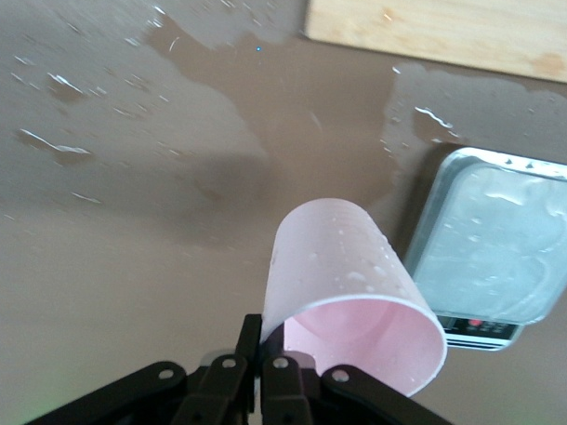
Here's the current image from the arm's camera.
**Question:** Where in the image do you see the cup, and how far from the camera (in metres)?
**Answer:** x=345, y=279, 0.127 meters

